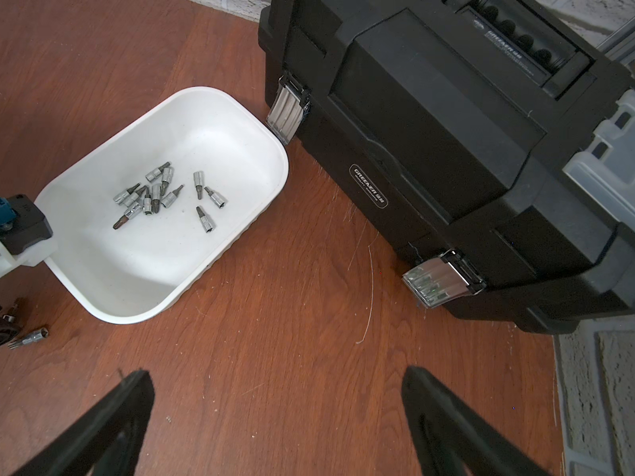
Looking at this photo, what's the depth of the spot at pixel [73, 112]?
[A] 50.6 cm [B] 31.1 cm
[B] 31.1 cm

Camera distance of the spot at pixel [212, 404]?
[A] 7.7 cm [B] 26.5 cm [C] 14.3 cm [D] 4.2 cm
[B] 26.5 cm

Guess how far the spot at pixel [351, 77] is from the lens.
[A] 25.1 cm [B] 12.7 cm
[A] 25.1 cm

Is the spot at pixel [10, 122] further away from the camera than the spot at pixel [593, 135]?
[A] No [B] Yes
[B] Yes

